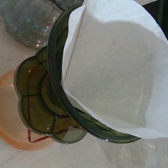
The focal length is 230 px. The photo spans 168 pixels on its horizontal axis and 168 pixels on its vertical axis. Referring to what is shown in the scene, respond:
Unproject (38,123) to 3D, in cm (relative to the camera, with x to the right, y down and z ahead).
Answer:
(-4.0, 3.5, 20.4)

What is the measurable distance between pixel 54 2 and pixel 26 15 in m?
0.048

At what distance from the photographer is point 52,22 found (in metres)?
0.278

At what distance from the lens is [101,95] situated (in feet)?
0.697

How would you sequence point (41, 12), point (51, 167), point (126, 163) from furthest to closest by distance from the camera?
point (126, 163) → point (51, 167) → point (41, 12)

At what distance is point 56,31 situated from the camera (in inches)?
5.43

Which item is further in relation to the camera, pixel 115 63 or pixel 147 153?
pixel 147 153

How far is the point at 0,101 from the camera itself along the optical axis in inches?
10.88

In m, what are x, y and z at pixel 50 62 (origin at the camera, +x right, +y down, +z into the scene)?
(-0.020, -0.013, 0.137)

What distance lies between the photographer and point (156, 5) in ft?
1.031

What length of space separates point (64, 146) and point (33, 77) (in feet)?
0.457

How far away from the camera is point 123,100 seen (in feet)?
0.650

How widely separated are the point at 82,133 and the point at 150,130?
0.258 feet

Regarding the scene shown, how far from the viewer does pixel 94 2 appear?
161 mm

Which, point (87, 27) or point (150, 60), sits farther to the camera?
point (150, 60)

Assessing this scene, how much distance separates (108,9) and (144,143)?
30.0 centimetres

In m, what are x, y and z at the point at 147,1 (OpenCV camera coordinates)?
(0.141, -0.186, 0.542)

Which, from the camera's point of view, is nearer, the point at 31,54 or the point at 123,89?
the point at 123,89

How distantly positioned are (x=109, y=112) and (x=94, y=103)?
0.79 inches

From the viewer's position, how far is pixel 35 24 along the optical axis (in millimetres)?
279

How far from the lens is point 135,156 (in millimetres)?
390

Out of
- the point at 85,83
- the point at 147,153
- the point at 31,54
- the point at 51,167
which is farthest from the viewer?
the point at 147,153

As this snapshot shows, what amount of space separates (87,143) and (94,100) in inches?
5.75
